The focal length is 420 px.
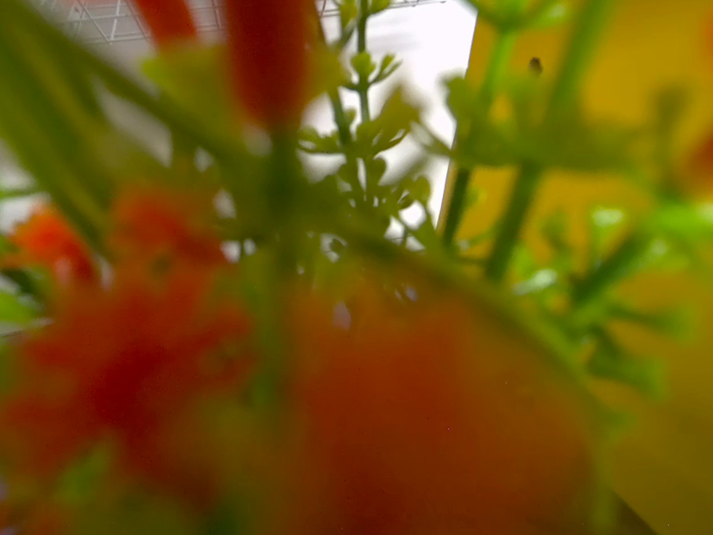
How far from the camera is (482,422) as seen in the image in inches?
3.56

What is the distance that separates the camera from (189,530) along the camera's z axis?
87mm

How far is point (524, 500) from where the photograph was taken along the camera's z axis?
0.089 meters

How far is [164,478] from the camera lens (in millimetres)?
93

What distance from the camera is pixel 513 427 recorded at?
9.1 centimetres
